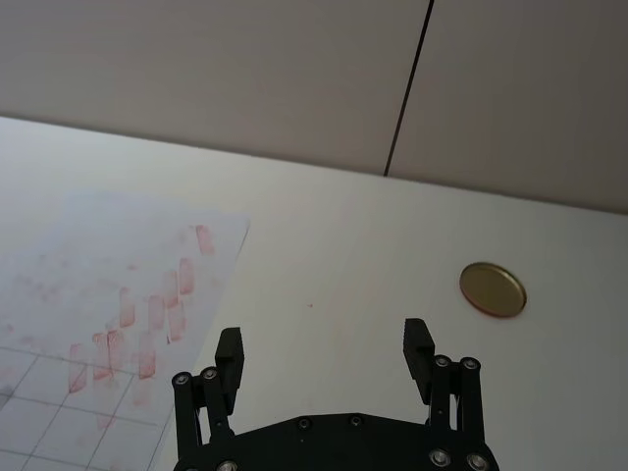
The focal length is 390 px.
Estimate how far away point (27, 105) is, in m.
0.513
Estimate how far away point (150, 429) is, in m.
0.276
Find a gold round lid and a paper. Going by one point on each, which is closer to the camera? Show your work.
Gold round lid: at (489, 287), depth ≈ 38.7 cm
Paper: at (110, 304), depth ≈ 34.0 cm
Compare the depths: 34.0 < 38.7
Closer to the camera: paper
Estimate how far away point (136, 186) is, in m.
0.440
